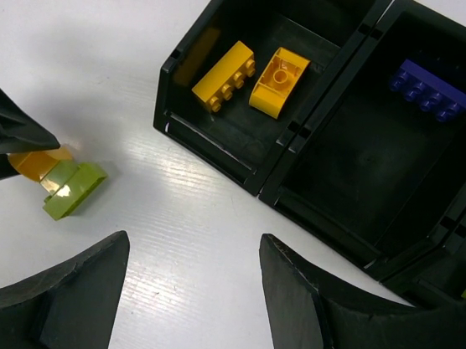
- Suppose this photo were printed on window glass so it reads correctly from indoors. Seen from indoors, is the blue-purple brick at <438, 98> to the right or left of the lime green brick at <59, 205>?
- right
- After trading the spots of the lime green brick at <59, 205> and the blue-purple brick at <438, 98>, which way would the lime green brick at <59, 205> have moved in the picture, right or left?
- right
